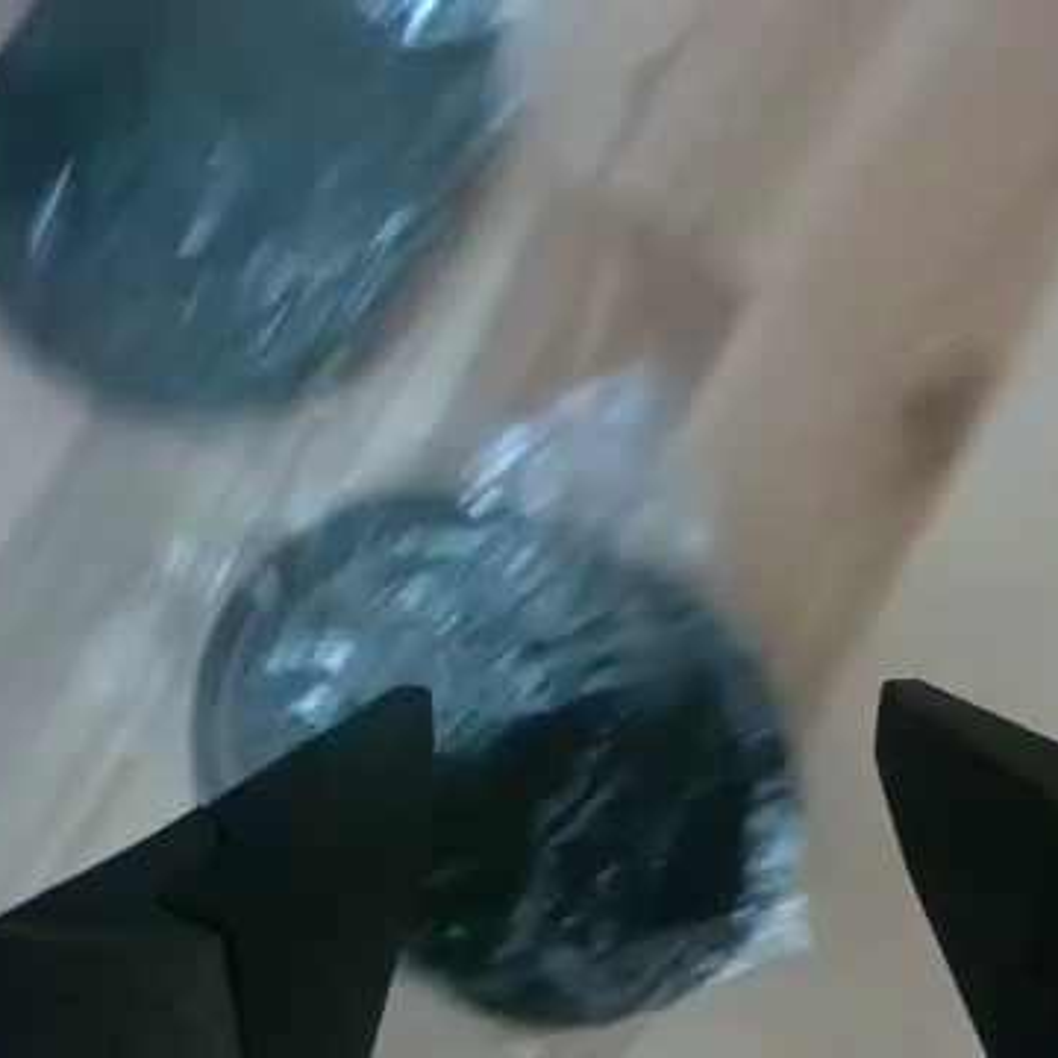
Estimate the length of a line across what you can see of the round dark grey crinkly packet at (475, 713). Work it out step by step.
Physical size: about 10.2 cm
Edge pixels: (275, 551), (750, 936)
Apparent size = sqrt((750 - 275)^2 + (936 - 551)^2) = 611 px
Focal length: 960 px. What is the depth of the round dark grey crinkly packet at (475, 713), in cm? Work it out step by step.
Depth = focal length * physical size / apparent size = 960 * 10.2 / 611 = 16.0 cm
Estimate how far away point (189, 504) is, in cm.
16.2
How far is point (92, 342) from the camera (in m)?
0.16
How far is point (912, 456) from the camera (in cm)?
16.6
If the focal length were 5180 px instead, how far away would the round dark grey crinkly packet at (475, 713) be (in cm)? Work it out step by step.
Depth = focal length * physical size / apparent size = 5180 * 10.2 / 611 = 86.5 cm
